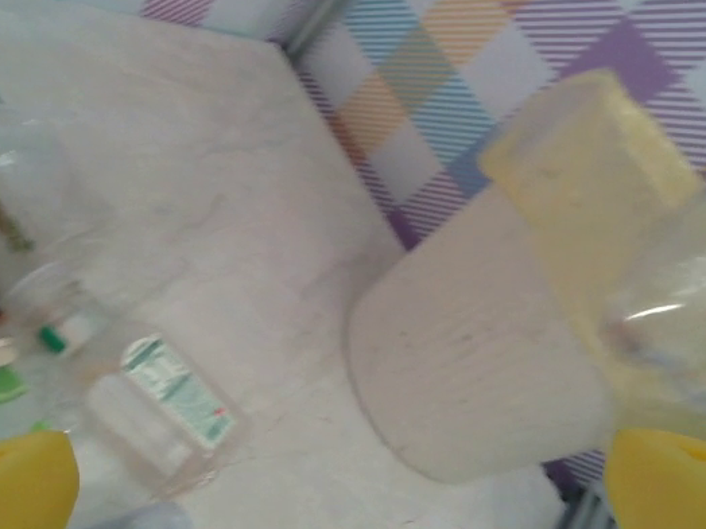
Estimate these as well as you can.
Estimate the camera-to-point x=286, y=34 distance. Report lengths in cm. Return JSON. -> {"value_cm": 76.8}
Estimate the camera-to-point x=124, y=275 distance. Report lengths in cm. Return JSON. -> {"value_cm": 39.4}
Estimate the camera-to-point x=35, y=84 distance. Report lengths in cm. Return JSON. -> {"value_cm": 43.2}
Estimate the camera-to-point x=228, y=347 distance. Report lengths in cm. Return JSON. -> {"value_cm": 42.2}
